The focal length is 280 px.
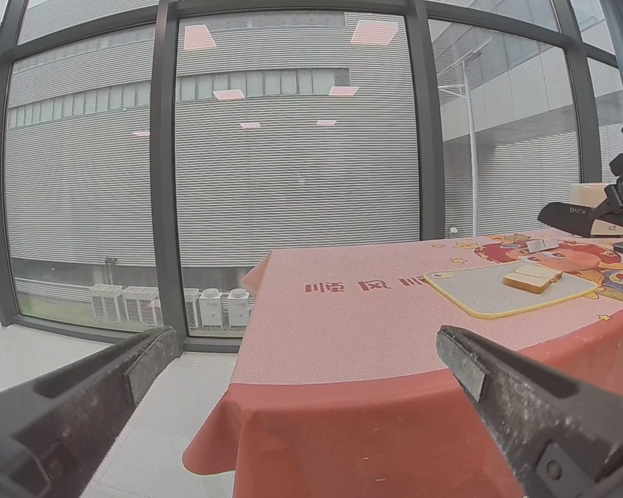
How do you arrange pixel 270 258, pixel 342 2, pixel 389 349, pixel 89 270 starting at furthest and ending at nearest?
pixel 89 270 > pixel 342 2 > pixel 270 258 > pixel 389 349

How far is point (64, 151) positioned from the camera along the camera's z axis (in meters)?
1.318

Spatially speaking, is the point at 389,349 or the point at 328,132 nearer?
the point at 389,349

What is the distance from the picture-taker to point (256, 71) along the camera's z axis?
1328 millimetres

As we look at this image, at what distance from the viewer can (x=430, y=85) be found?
1.275 meters

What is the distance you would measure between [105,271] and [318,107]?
1617 millimetres

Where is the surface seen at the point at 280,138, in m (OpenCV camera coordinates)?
(-0.167, -0.591, 1.427)

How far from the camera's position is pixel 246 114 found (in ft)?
4.537

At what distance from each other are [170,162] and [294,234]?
0.784 meters

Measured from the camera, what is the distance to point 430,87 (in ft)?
4.194

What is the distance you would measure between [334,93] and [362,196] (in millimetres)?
593

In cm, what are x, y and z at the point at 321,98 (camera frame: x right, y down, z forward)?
(6.1, -81.1, 139.3)

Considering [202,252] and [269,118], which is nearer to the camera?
[269,118]

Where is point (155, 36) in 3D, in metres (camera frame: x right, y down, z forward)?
(-0.837, -1.104, 1.096)

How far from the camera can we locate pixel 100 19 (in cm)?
107.3

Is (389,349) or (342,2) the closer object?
(389,349)

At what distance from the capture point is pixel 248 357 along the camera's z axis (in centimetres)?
29.0

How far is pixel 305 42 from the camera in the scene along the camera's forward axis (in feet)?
4.287

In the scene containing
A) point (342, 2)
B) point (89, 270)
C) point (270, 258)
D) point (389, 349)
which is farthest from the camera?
point (89, 270)

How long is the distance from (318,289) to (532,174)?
1867 millimetres

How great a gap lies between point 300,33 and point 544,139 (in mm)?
1754

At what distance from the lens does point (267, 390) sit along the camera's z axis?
237 millimetres

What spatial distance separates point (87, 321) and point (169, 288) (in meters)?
0.818
